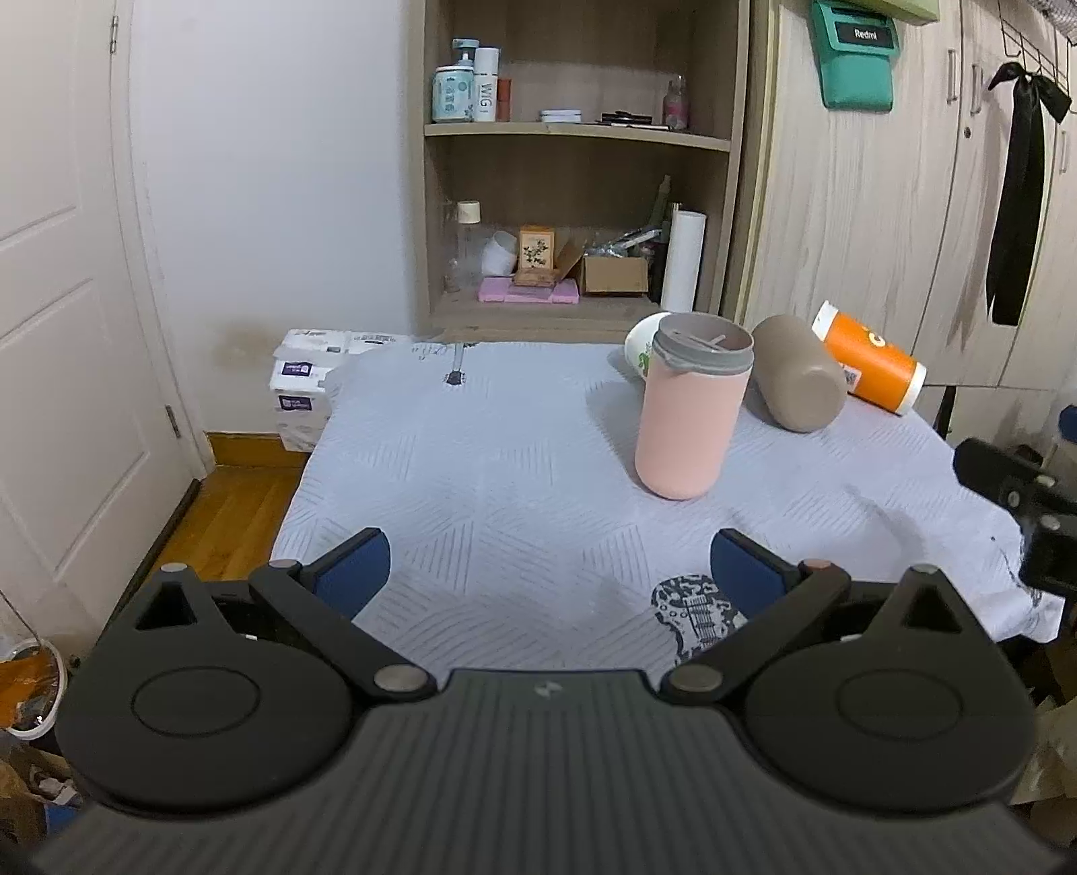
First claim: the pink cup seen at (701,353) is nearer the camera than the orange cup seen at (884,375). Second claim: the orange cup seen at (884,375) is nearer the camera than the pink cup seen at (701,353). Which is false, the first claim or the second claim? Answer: the second claim
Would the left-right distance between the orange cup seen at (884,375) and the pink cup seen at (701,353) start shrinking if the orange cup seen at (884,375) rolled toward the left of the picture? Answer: yes
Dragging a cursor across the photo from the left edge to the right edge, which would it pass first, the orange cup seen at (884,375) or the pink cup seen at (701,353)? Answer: the pink cup
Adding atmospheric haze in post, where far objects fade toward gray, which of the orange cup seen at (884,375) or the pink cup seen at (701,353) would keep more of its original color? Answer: the pink cup
